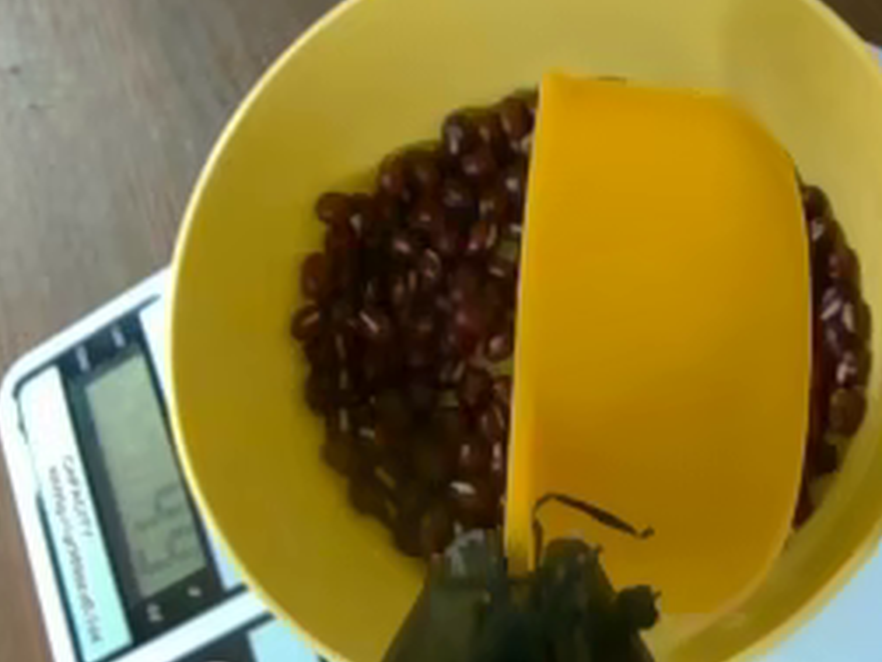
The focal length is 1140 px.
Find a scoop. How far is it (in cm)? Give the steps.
Location: (656, 309)
Edges: (514, 337), (811, 362)
Size in pixels = √((811 − 514)² + (362 − 337)²) = 298 px
Actual size ≈ 3.0 cm
Depth = focal length × actual size / size in pixels = 1140 × 3.0 / 298 = 11.5 cm
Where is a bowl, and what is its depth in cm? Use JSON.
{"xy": [246, 232], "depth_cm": 19.4}
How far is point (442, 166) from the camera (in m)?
0.216
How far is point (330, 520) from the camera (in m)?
0.185
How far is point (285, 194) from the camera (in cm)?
19.9
